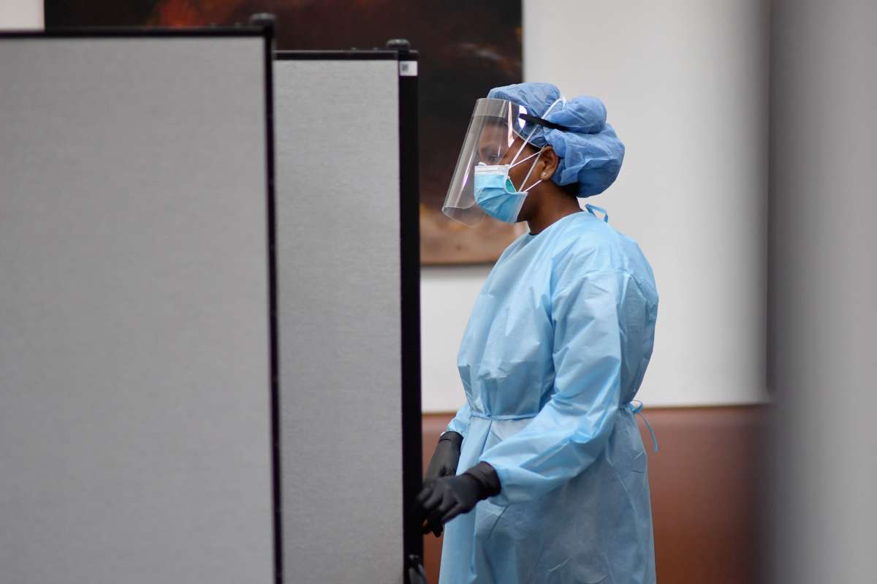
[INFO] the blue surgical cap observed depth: 8.1ft
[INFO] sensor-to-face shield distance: 8.3ft
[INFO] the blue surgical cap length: 0.9ft
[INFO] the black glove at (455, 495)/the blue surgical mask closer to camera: the black glove
